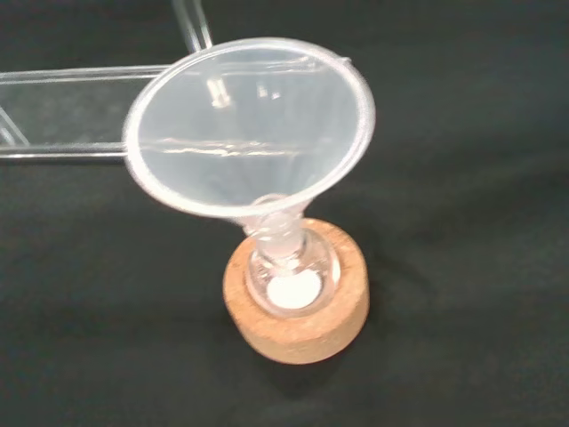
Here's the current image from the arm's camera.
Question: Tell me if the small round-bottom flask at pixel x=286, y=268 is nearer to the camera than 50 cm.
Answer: yes

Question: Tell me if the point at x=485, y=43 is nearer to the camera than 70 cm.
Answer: yes

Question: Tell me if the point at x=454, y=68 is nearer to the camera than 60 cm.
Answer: yes

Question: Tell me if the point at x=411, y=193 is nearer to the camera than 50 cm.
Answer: yes

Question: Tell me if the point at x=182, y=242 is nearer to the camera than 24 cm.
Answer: no

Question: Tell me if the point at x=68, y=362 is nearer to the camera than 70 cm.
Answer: yes

